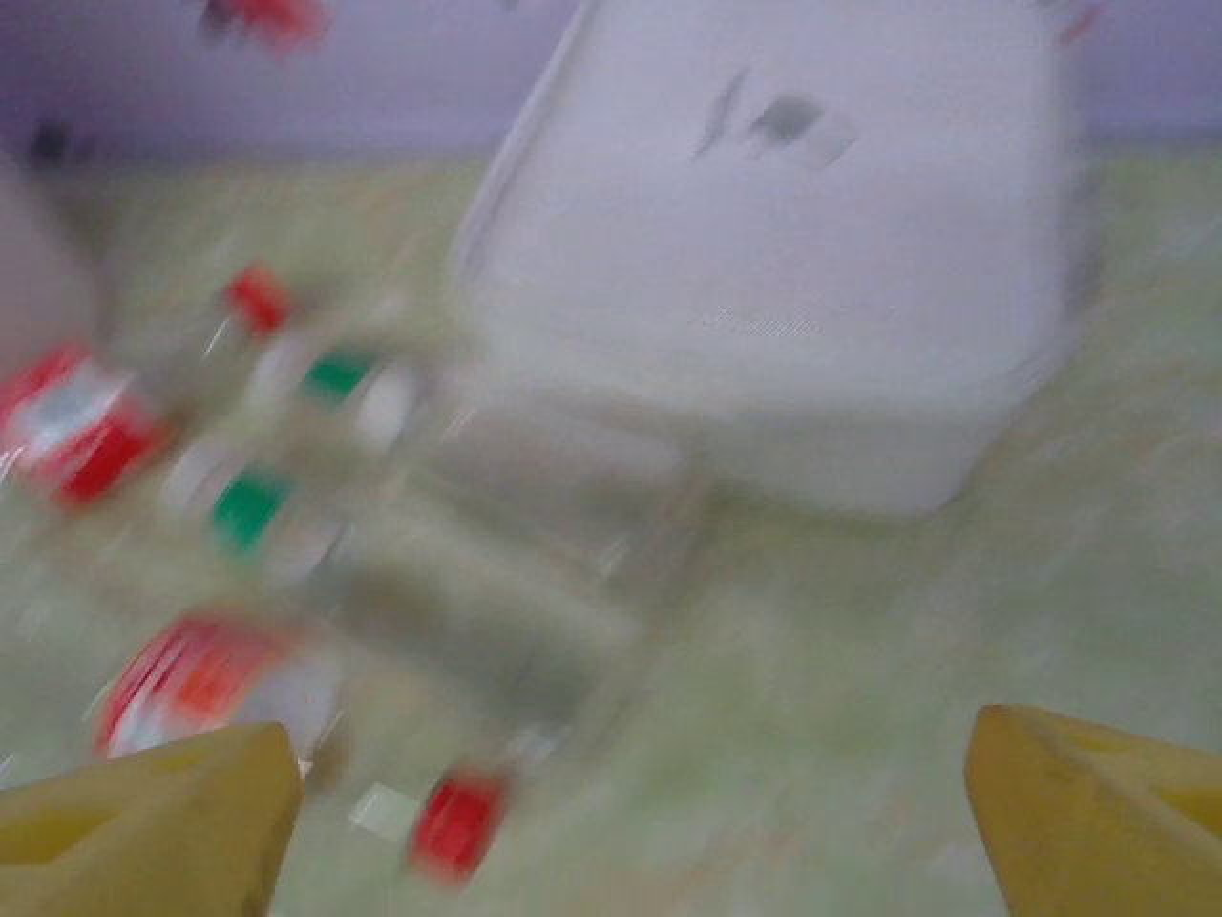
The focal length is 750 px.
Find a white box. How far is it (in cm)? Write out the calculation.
Pixel: (802, 230)
Endpoints: (453, 256), (1079, 256)
Size in pixels = 1079 - 453 = 626 px
Actual size ≈ 22.6 cm
Depth = focal length * actual size / size in pixels = 750 * 22.6 / 626 = 27.1 cm
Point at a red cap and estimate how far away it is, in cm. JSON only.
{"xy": [453, 820], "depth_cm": 22.7}
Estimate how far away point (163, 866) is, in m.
0.069
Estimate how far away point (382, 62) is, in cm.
44.6
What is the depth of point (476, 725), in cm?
28.4
